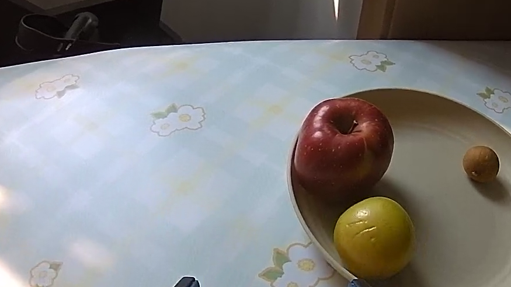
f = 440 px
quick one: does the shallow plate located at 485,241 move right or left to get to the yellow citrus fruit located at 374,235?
Left
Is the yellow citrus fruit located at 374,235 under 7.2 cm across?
Yes
